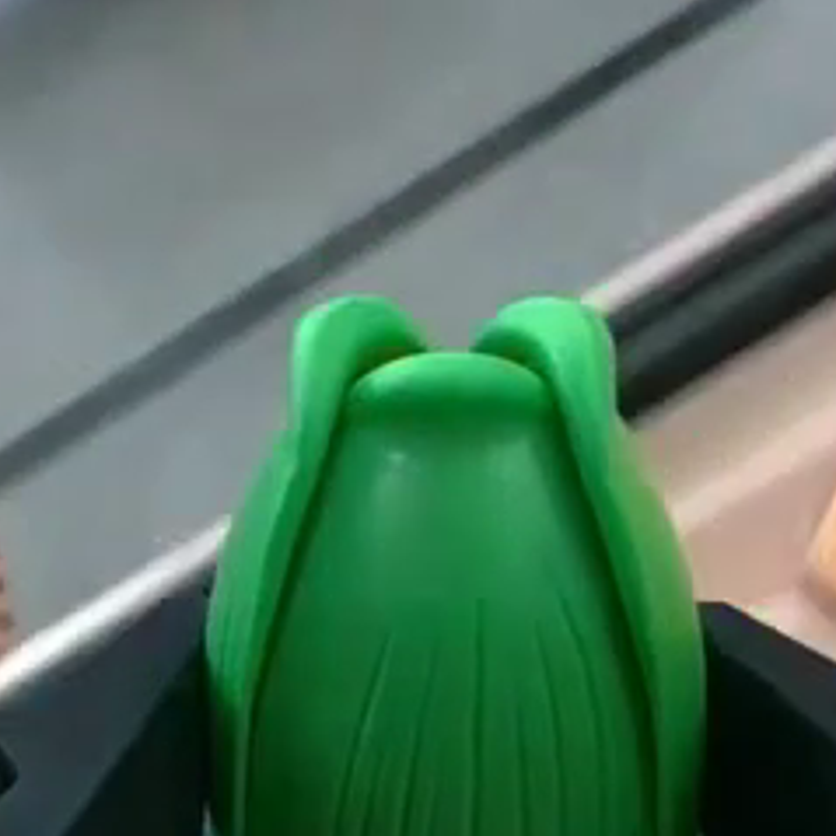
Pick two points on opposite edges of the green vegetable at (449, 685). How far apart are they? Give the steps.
Physical size ~ 3.8 cm
Endpoints: (211, 685), (701, 685)
Size in the image = 701 - 211 = 490 px
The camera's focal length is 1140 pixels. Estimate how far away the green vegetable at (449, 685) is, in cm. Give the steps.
Distance = focal length * physical size / size in the image = 1140 * 3.8 / 490 = 8.8 cm
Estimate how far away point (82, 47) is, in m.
2.458
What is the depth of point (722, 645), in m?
0.094
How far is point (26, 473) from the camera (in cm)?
179.0
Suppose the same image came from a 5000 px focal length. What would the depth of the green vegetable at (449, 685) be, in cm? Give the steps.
Distance = focal length * physical size / size in the image = 5000 * 3.8 / 490 = 38.8 cm
